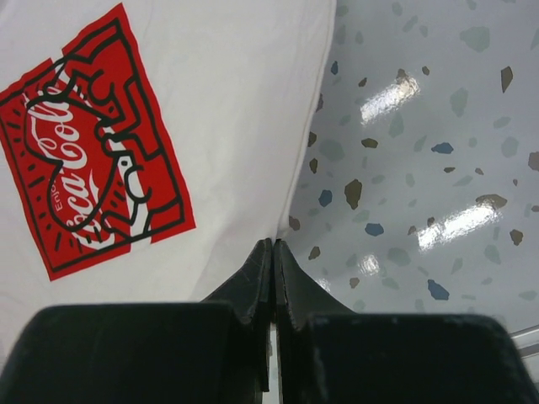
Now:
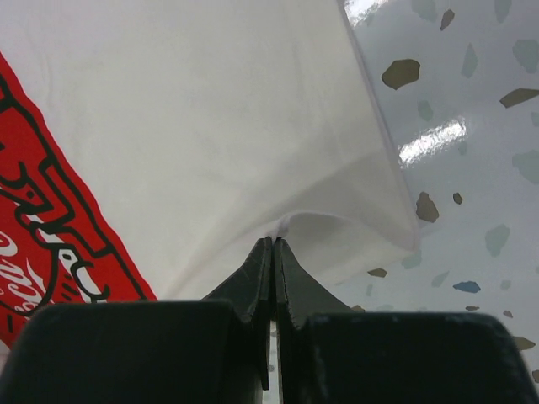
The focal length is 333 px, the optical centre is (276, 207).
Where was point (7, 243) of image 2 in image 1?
[80, 156]
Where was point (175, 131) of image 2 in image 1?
[228, 44]
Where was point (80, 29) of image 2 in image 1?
out of view
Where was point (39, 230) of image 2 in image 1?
[109, 140]
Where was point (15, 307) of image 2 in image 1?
[67, 222]
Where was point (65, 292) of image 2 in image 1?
[114, 199]
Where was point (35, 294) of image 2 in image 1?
[88, 205]
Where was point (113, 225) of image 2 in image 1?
[168, 127]
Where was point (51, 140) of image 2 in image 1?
[139, 61]
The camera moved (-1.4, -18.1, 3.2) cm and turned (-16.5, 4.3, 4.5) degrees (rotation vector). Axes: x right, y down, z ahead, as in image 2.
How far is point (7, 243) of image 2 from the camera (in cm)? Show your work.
In image 1: (80, 156)
Lens distortion: small
Corrected for the turn = (80, 156) rotated by (16.5, -4.3, -4.5) degrees = (17, 64)
Parallax in y = 64 − 243 = -179 px
Pixels from centre = 64 − 207 = -143 px
Depth = (focal length × move down − pixels from centre × move ahead) / parallax = (333 × (-18.1) − (-143) × 3.2) / (-179) = (-6027.3 − (-457.6)) / (-179) = -5569.7 / (-179) = 31.1 cm
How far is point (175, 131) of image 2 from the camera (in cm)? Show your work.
In image 1: (228, 44)
Lens distortion: small
Corrected for the turn = (228, 44) rotated by (16.5, -4.3, -4.5) degrees = (168, -97)
Parallax in y = -97 − 131 = -228 px
Pixels from centre = -97 − 207 = -304 px
Depth = (focal length × move down − pixels from centre × move ahead) / parallax = (333 × (-18.1) − (-304) × 3.2) / (-228) = (-6027.3 − (-972.8)) / (-228) = -5054.5 / (-228) = 22.2 cm
